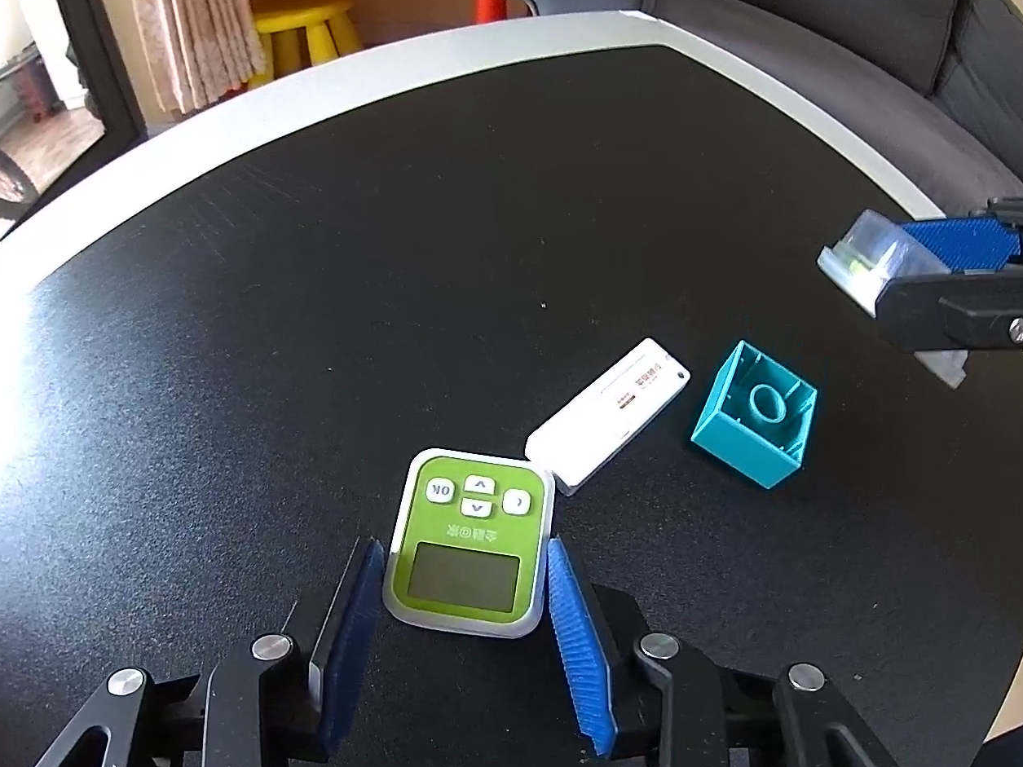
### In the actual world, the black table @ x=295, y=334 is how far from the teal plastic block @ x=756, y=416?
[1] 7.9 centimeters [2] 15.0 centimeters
2

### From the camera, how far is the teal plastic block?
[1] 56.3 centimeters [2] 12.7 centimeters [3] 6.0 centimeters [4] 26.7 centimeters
2

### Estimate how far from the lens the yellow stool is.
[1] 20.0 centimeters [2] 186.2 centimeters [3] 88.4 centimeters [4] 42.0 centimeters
3

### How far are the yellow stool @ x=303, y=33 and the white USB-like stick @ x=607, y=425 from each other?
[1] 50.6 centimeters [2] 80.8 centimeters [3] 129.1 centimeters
3

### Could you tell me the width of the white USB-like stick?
2.0 centimeters.

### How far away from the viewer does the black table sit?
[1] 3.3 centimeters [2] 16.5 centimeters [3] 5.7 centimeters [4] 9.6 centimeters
2

